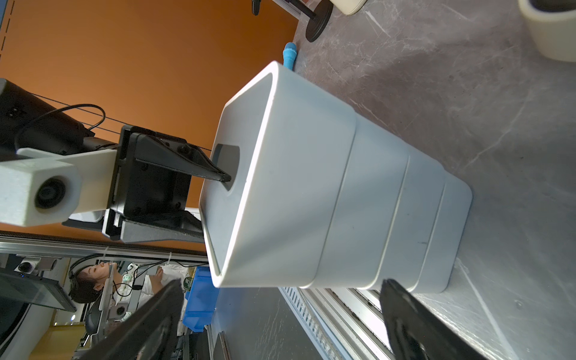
**how far away is point (206, 68) from the camera in this shot**
73.6 centimetres.

**depth of point (128, 201)**
18.3 centimetres.

**Quick check: how far is point (128, 201) from point (339, 263)?**
18.7 centimetres.

